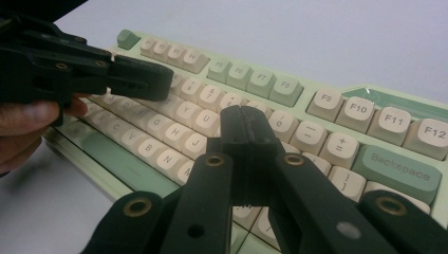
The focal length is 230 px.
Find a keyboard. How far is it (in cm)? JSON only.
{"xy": [368, 129], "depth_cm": 13.5}
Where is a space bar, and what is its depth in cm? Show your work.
Location: (132, 171)
Endpoints: (120, 179), (135, 156)
Size in pixels = √((135 - 120)² + (179 - 156)²) = 27 px
True size ≈ 1.8 cm
Depth = focal length × true size / size in pixels = 230 × 1.8 / 27 = 15.3 cm
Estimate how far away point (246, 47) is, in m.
0.251
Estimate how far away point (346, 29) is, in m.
0.238
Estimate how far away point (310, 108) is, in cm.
15.1
